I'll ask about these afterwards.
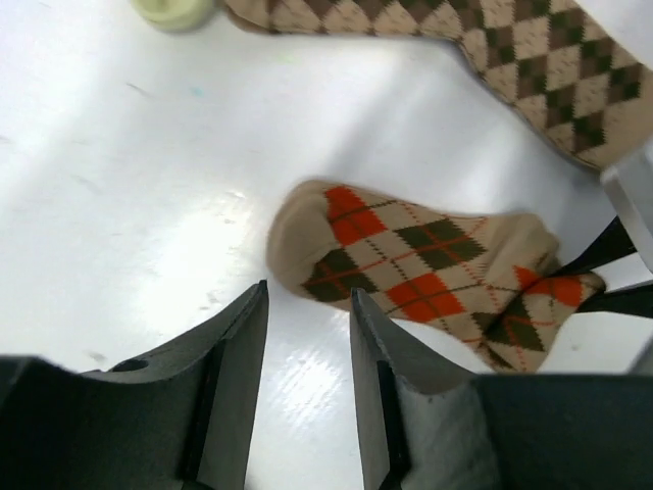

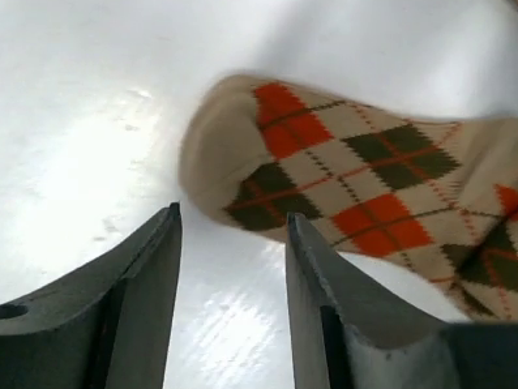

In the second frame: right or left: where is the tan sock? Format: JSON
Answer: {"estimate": "right"}
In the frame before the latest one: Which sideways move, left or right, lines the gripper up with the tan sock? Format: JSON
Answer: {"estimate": "right"}
